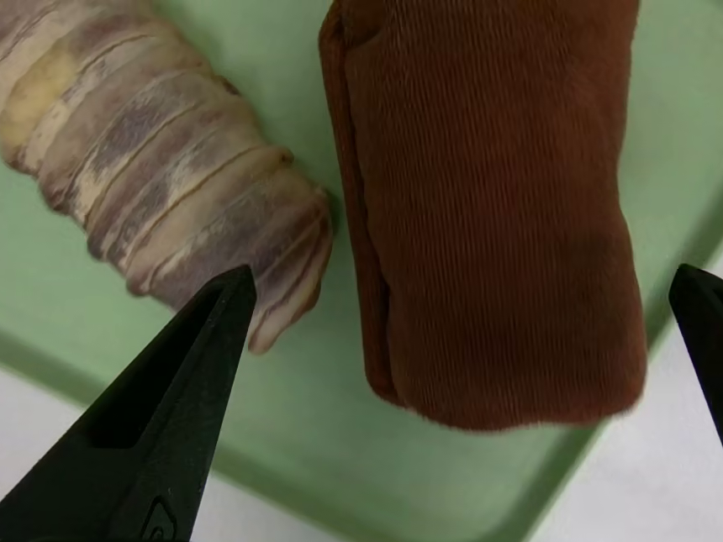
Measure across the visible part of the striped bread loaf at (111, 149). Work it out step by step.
Actual span ≈ 6.5 cm
Edge pixels: (49, 208), (207, 60)
Span in pixels = √((207 - 49)² + (208 - 60)²) = 216 px
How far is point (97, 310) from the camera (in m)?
0.204
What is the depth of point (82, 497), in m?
0.064
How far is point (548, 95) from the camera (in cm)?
12.3
